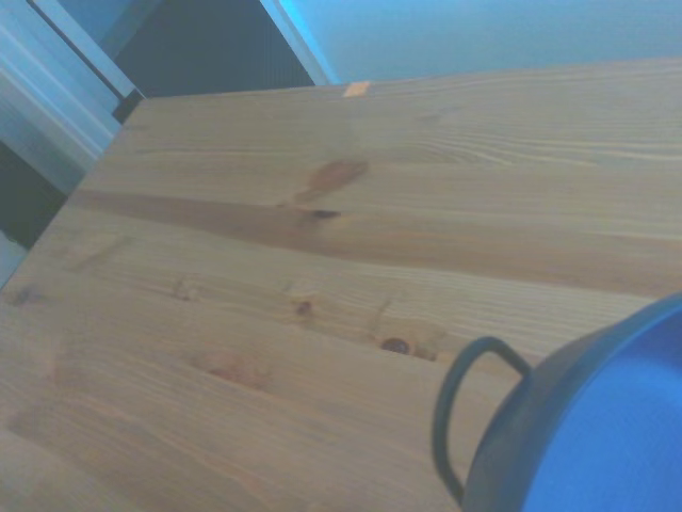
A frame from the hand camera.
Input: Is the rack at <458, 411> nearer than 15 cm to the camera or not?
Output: No
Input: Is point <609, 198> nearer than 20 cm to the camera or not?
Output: No
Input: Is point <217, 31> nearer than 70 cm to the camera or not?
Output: No
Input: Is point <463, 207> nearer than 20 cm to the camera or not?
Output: No
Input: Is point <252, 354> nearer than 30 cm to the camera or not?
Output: No
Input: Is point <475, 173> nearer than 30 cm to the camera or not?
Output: No
